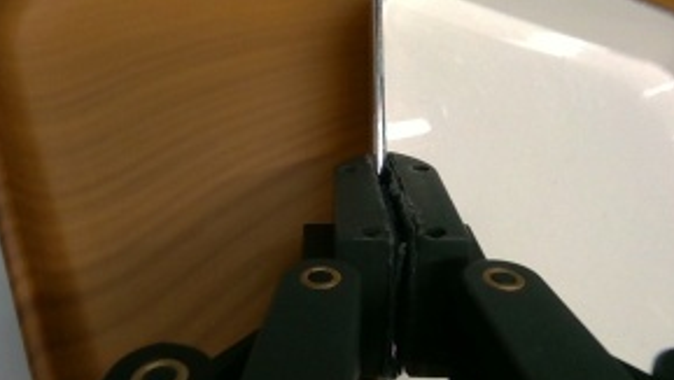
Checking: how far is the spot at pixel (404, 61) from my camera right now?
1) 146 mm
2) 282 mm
1
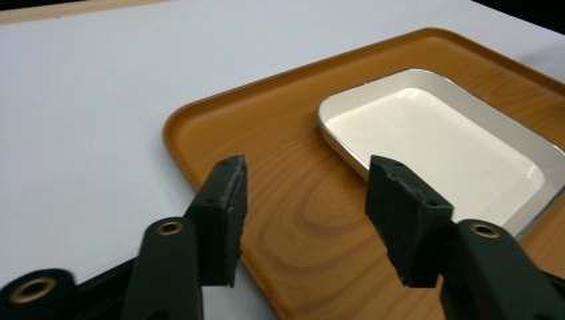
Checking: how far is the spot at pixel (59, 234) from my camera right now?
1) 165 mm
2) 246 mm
1
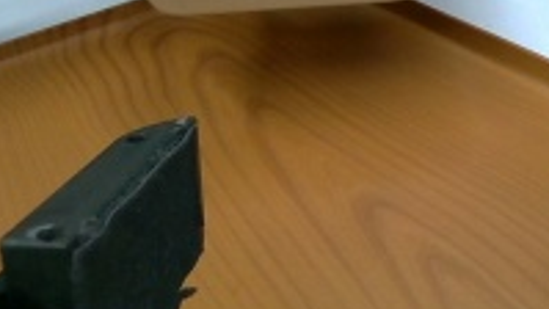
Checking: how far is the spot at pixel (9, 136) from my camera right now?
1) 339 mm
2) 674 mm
1
